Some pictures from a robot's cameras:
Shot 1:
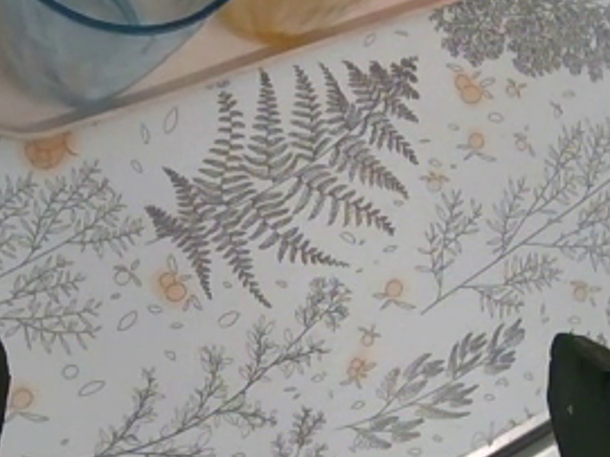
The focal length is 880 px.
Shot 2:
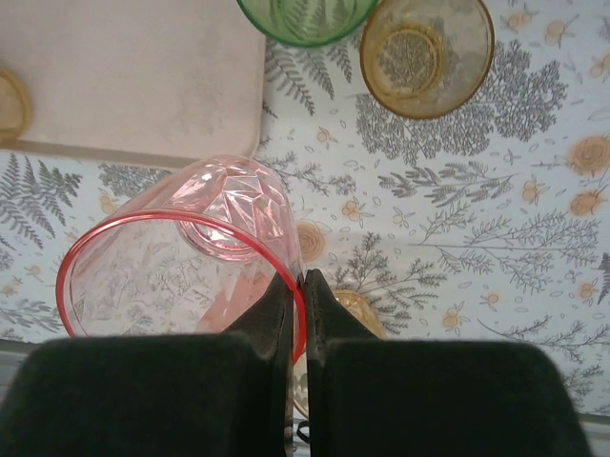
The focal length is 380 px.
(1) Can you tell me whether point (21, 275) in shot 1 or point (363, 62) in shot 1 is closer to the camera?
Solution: The nearer to the camera, of point (21, 275) in shot 1 and point (363, 62) in shot 1, is point (21, 275) in shot 1.
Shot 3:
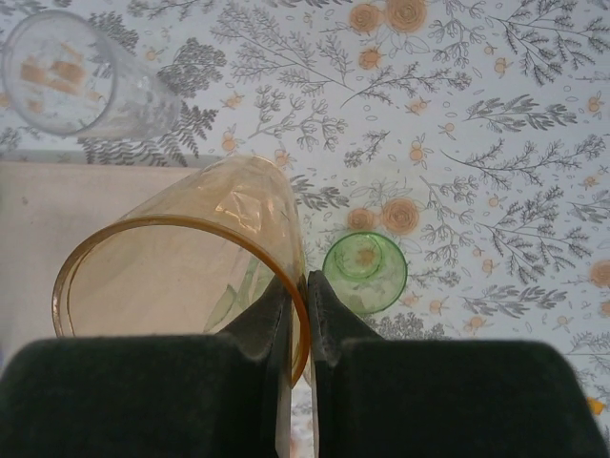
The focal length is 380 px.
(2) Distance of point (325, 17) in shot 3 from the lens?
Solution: Along the camera's viewing axis, point (325, 17) in shot 3 is 37.2 centimetres out.
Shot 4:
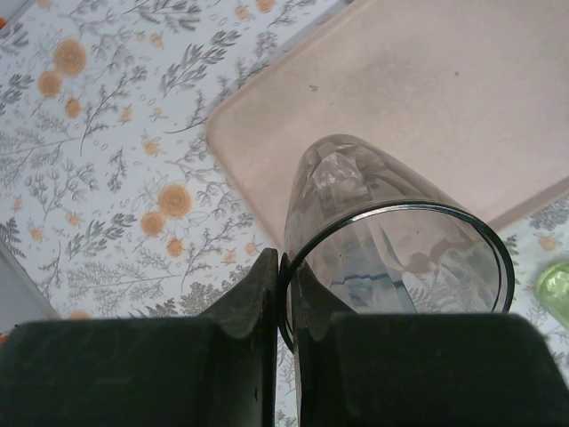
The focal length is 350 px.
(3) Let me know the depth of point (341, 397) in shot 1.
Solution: The distance from the camera to point (341, 397) in shot 1 is 40.9 centimetres.
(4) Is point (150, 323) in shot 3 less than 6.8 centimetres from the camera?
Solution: Nope.
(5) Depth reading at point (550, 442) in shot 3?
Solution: Relative to the camera, point (550, 442) in shot 3 sits at a depth of 3.0 centimetres.
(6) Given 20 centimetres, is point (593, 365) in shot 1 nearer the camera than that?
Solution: Yep.
